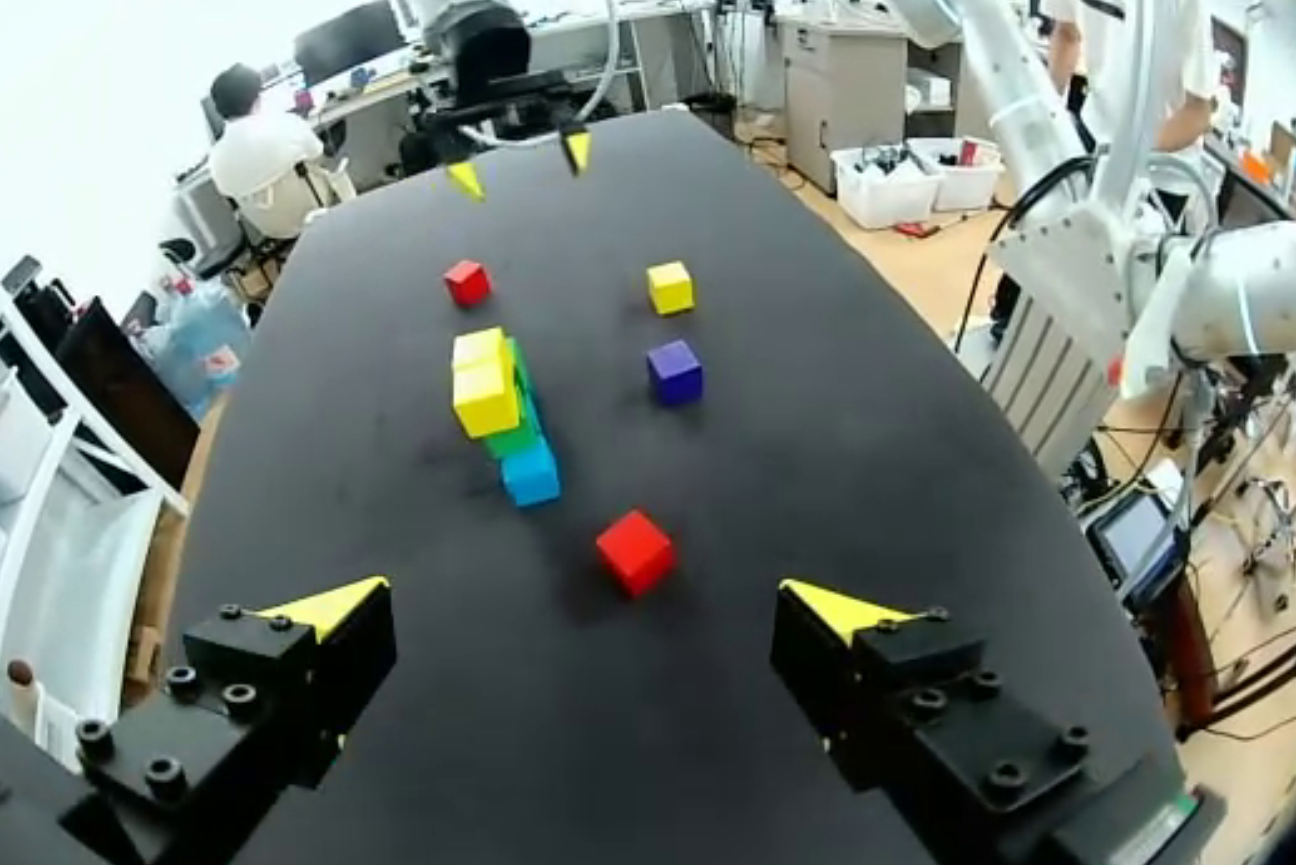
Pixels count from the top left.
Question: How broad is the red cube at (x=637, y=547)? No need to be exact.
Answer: It's about 32 millimeters across.

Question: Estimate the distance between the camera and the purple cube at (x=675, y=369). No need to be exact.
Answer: Looks like 356 millimeters.

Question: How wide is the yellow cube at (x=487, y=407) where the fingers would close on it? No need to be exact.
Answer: My estimate is 35 millimeters.

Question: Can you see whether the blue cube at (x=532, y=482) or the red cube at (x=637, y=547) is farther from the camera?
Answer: The blue cube is more distant.

